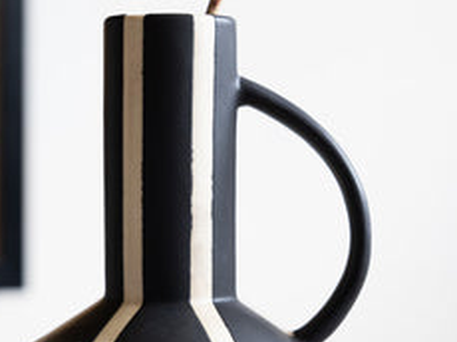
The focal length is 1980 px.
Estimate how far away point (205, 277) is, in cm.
94.9
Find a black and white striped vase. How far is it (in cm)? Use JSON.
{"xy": [183, 293], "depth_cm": 94.6}
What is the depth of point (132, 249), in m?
0.952
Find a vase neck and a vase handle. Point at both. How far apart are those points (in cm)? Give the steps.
Vase neck: pixel (169, 158), depth ≈ 94.4 cm
Vase handle: pixel (348, 195), depth ≈ 96.3 cm
Difference in the image plane ≈ 8.9 cm
Depth difference = 96.3 - 94.4 = 1.9 cm
Straight-line distance = √(difference in the image plane² + depth difference²) = √(8.9² + 1.9²) = 9.1 cm
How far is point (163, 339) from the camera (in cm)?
93.1
